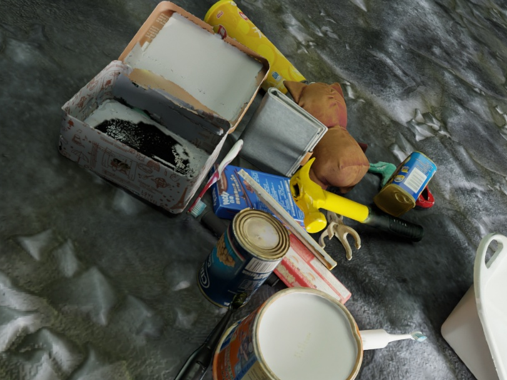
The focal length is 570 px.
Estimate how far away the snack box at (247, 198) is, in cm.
84.1
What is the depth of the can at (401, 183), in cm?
97.8
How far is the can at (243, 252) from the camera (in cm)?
69.1
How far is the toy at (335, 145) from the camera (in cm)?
95.2
